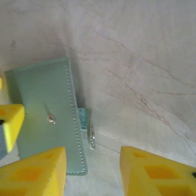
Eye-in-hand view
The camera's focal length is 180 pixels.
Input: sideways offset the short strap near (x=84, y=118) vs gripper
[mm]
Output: I'd say 7 millimeters left.
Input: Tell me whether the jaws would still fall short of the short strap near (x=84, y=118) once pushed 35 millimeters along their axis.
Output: yes
